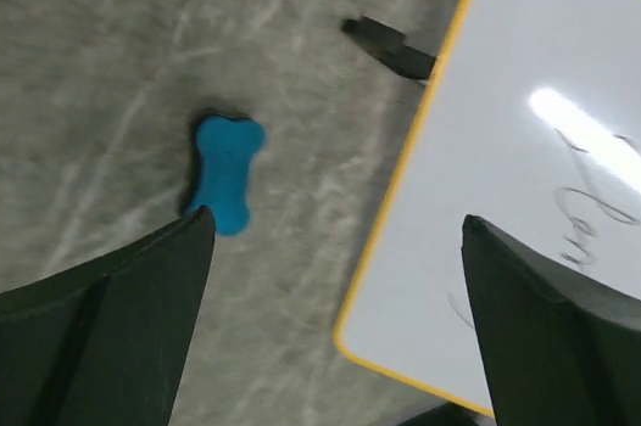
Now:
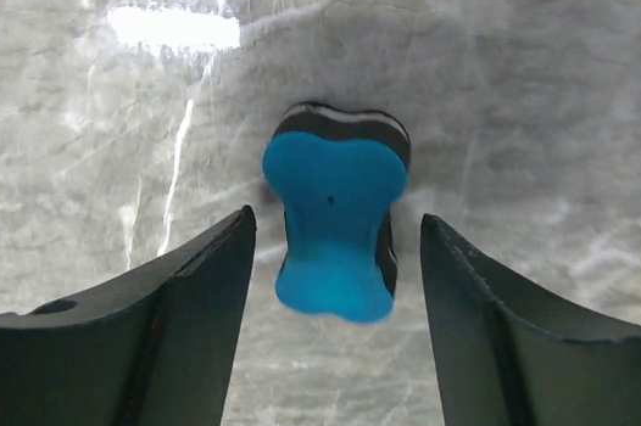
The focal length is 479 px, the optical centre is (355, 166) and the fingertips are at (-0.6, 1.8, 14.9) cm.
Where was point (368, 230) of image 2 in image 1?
[243, 169]
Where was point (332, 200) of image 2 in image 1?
[228, 153]
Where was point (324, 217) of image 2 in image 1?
[223, 164]
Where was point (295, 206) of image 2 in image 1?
[210, 159]
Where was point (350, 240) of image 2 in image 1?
[232, 176]
